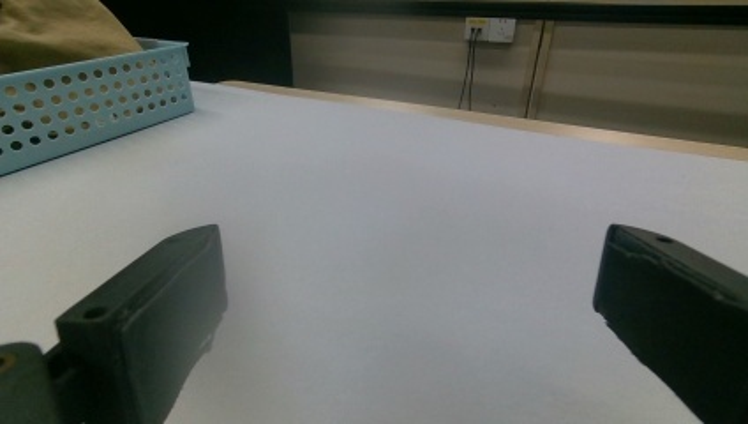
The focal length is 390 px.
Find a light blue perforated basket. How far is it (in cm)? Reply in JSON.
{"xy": [73, 105], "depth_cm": 37.7}
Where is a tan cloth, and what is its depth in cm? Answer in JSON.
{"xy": [55, 30], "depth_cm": 39.3}
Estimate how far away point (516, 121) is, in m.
0.50
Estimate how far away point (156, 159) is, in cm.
37.3
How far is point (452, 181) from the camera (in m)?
0.32
